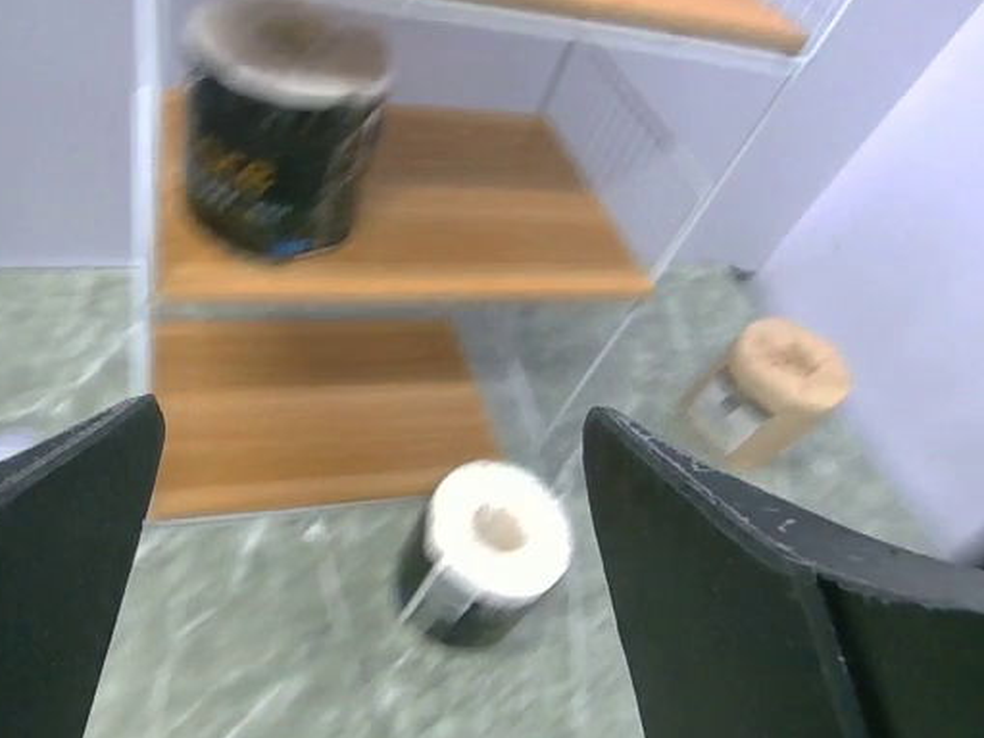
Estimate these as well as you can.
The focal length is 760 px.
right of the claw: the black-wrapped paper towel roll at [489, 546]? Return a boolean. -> true
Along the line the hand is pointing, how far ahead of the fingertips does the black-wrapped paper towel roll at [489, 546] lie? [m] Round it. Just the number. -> 0.12
